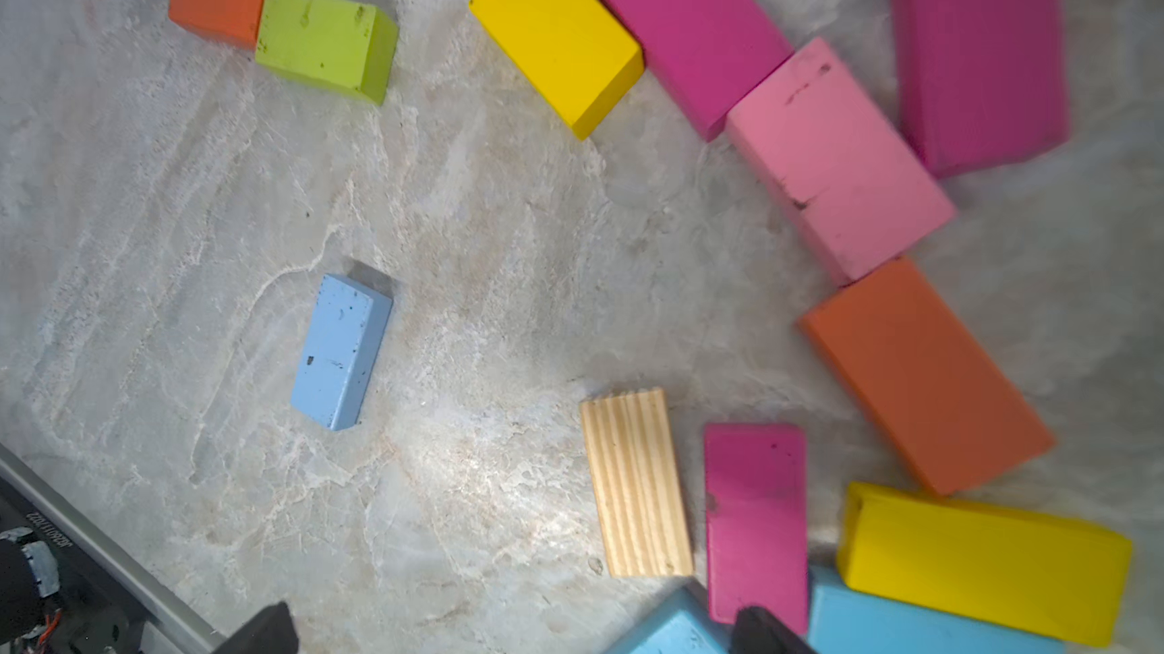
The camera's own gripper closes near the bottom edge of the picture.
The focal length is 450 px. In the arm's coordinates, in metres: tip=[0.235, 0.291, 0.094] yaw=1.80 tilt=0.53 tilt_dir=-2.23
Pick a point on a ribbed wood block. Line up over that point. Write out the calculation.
Ribbed wood block: pixel (635, 485)
Going straight down, the gripper lands at: (594, 510)
Error right in the image ≈ 0.014 m
Error up in the image ≈ 0.010 m
Image right, in the arm's axes = (cos(yaw), sin(yaw)) = (cos(1.80), sin(1.80)) = (-0.227, 0.974)
Image up, in the arm's axes = (-sin(yaw), cos(yaw)) = (-0.974, -0.227)
Move = error right · image right + error up · image up = 0.014 · (-0.227, 0.974) + 0.010 · (-0.974, -0.227) = (-0.013, 0.011) m
Target = tip + move = (0.235, 0.291) + (-0.013, 0.011) = (0.222, 0.302) m
Distance to move = √((-0.013)² + 0.011²) = 0.017 m
Already lined up (within 0.02 m)? 0.017 < 0.02, so yes
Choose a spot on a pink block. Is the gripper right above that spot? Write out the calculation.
Pink block: pixel (837, 159)
Going straight down, the gripper lands at: (594, 510)
Error right in the image ≈ 0.069 m
Error up in the image ≈ 0.107 m
Image right, in the arm's axes = (cos(yaw), sin(yaw)) = (cos(1.80), sin(1.80)) = (-0.227, 0.974)
Image up, in the arm's axes = (-sin(yaw), cos(yaw)) = (-0.974, -0.227)
Move = error right · image right + error up · image up = 0.069 · (-0.227, 0.974) + 0.107 · (-0.974, -0.227) = (-0.120, 0.043) m
Target = tip + move = (0.235, 0.291) + (-0.120, 0.043) = (0.115, 0.334) m
Distance to move = √((-0.120)² + 0.043²) = 0.127 m
Lined up (within 0.02 m)? 0.127 ≥ 0.02, so no
